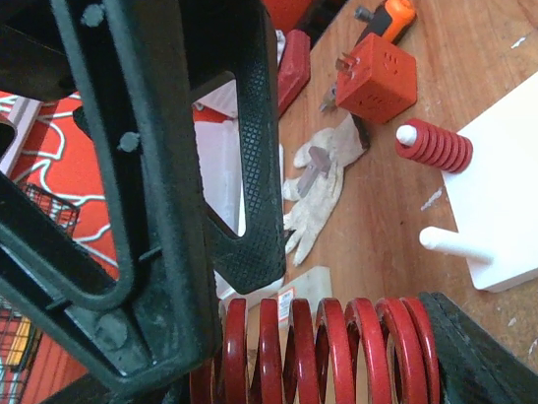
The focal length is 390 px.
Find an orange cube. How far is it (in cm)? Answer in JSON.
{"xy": [376, 80], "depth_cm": 35.6}
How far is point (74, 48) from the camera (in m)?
0.043
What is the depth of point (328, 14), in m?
0.659
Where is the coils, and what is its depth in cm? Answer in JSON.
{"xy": [325, 349], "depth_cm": 8.1}
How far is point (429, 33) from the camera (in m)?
0.393
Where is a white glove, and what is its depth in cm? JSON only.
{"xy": [319, 181], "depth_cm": 50.1}
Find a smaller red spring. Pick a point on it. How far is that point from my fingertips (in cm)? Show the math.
Where the fingertips would meet: pixel (314, 310), depth ≈ 9.5 cm
Smaller red spring: pixel (435, 144), depth ≈ 26.7 cm
Forward = object depth - fingertip depth = 26.7 - 9.5 = 17.2 cm
Right of the fingertips ≈ 8.5 cm
Down from the fingertips ≈ -5.5 cm
Distance = √(forward² + right² + down²) = √(17.2² + 8.5² + (-5.5)²) = 20.0 cm
